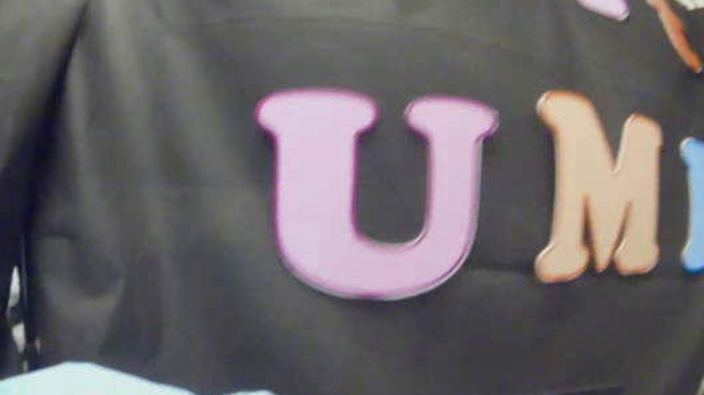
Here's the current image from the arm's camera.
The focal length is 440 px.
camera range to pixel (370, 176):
56.0 cm
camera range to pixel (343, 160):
55.5 cm
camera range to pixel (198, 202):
52.0 cm
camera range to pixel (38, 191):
44.0 cm
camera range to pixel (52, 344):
42.5 cm
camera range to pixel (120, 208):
48.4 cm
